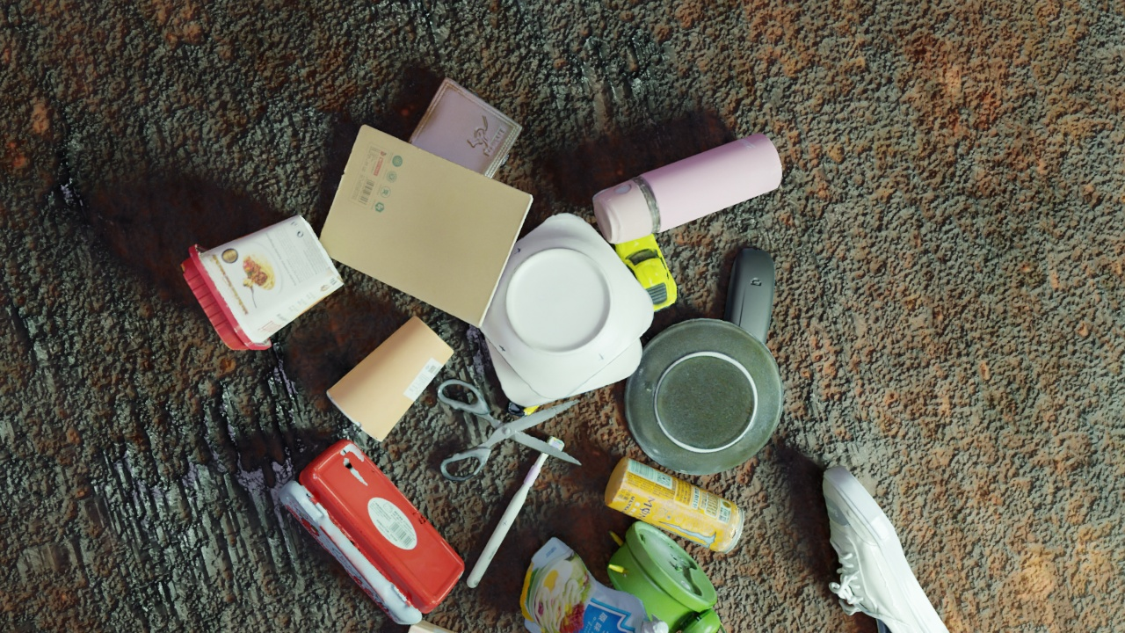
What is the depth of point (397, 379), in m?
0.816
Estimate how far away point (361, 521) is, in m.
0.817
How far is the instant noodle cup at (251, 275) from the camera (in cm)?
82.5
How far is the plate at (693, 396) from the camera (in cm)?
89.2
